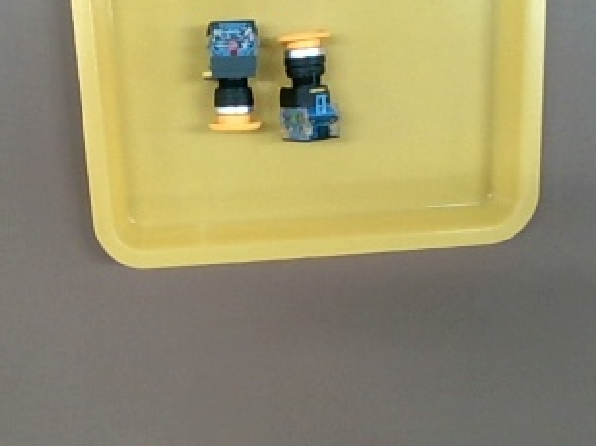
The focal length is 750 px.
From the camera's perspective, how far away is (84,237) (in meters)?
0.57

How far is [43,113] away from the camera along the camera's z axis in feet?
1.78

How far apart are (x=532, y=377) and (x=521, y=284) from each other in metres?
0.08

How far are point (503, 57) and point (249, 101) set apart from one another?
193 mm

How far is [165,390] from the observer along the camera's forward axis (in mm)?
615

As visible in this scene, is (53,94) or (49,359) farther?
(49,359)

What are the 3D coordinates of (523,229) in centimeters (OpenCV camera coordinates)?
(17.4, 0.5, 61.9)

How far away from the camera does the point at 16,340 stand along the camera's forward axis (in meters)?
0.58

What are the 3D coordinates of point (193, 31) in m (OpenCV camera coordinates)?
(-0.078, -0.141, 0.545)

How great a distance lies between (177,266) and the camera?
1.930 ft

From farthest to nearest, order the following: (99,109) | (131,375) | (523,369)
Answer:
(523,369) → (131,375) → (99,109)

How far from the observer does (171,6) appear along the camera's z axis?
537 mm

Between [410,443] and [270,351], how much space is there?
147 mm

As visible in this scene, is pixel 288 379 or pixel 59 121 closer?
pixel 59 121

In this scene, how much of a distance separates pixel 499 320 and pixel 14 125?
0.42 m

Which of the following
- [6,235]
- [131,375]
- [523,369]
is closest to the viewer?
[6,235]

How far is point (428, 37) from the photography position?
1.873 feet

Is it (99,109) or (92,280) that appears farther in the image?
(92,280)

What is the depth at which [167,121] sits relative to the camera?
559 millimetres

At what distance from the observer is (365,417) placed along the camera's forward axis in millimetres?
646

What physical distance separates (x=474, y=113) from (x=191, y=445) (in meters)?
0.35

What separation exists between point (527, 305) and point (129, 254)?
323 millimetres

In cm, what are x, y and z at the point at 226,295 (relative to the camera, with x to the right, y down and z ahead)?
(-5.9, 5.8, 60.1)
